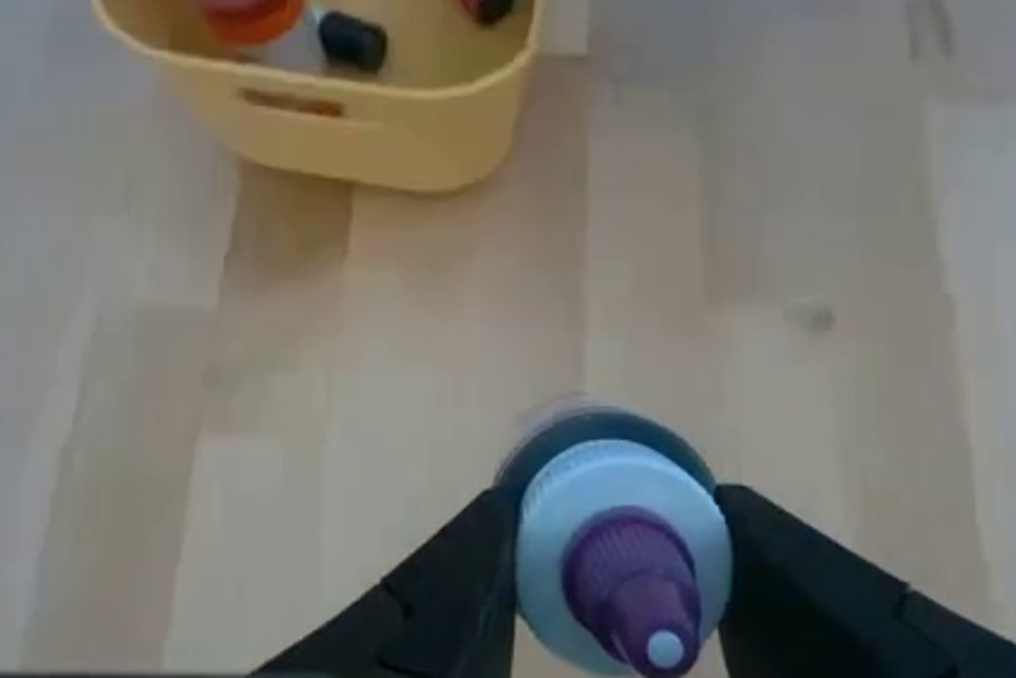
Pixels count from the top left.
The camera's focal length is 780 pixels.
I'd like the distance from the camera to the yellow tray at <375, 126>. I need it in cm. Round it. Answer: 26 cm
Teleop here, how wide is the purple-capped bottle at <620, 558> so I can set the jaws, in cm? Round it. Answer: 2 cm
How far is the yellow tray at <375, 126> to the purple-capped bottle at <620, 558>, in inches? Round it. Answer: 8 in
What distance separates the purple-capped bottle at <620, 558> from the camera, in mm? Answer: 85 mm
